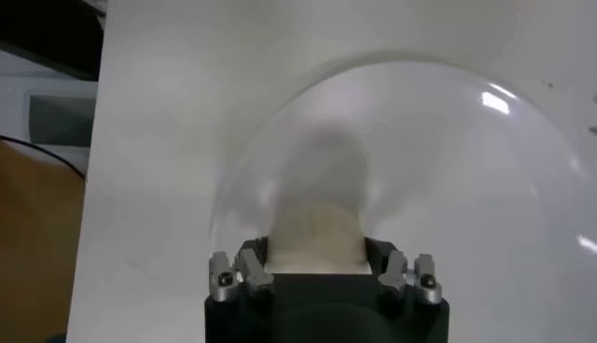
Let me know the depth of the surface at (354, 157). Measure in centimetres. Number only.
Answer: 25.8
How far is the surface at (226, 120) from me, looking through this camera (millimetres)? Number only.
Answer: 262
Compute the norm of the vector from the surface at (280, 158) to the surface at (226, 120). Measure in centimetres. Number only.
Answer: 6.0
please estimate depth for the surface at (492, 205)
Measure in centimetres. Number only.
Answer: 26.0
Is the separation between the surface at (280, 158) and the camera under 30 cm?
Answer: Yes.
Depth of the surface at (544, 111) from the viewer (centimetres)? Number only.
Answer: 27.1
